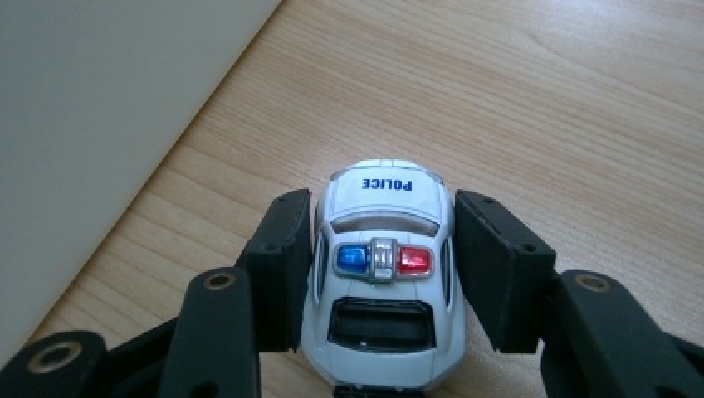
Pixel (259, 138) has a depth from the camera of 13.7cm.
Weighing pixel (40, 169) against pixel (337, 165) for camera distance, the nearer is pixel (40, 169).
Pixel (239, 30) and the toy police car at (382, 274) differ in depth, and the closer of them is the toy police car at (382, 274).
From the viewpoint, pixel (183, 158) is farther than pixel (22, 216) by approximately 4.2cm.
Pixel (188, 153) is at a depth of 13.7cm.
